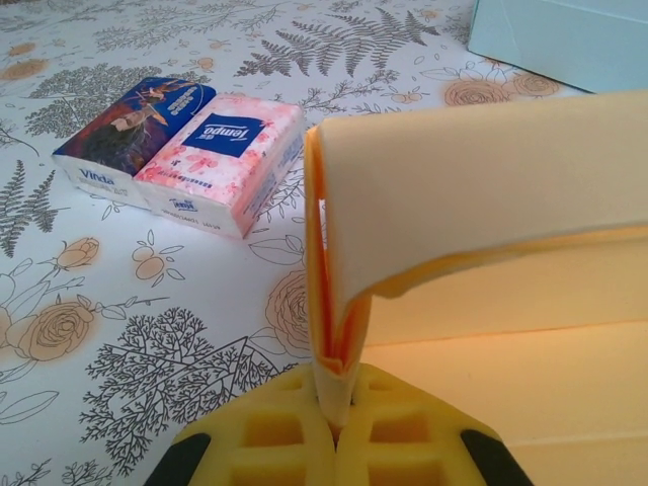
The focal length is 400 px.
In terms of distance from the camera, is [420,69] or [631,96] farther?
[420,69]

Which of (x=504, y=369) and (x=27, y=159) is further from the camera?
(x=27, y=159)

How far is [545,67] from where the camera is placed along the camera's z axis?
249 mm

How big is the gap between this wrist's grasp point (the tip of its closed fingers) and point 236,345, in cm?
7.0

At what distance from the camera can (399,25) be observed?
0.309m

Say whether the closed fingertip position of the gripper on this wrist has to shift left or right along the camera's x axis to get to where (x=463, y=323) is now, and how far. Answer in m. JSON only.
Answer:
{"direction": "right", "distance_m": 0.043}

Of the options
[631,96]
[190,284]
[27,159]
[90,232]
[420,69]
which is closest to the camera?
[631,96]

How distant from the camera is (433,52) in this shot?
28.2 cm

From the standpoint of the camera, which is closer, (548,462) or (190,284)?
(548,462)

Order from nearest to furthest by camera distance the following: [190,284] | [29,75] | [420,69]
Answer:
1. [190,284]
2. [420,69]
3. [29,75]

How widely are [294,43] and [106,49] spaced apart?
0.152 metres

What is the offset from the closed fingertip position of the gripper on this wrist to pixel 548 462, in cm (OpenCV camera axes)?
(6.4, 3.0, 2.2)

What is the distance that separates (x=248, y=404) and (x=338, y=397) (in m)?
0.019

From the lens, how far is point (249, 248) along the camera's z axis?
0.595 feet

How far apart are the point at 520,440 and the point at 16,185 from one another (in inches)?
10.57

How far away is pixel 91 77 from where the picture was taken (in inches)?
11.31

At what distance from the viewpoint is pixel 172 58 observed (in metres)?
0.298

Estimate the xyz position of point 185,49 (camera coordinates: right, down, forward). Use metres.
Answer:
(-0.111, -0.152, 0.306)

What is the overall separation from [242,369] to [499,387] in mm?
89

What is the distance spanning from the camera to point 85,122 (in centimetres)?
25.2

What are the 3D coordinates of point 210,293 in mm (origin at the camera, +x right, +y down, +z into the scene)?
(-50, 21, 168)

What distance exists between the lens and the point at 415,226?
53 millimetres

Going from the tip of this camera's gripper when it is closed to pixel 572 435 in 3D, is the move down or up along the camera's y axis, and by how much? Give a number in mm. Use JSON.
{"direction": "down", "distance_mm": 23}

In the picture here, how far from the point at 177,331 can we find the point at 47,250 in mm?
86

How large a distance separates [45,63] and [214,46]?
5.22 inches

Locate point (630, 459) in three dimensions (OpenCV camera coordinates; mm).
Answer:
(88, 63, 114)

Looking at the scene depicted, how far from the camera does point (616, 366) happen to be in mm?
127
